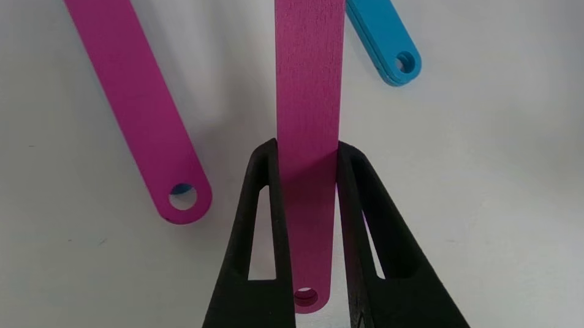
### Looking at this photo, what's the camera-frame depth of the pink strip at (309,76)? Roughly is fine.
106mm or so.

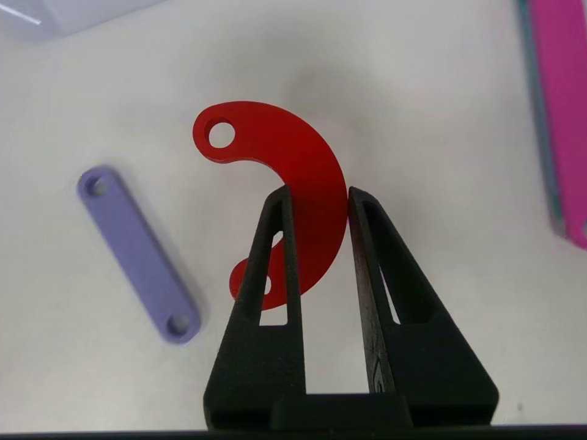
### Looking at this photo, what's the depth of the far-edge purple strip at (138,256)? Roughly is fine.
177mm or so.

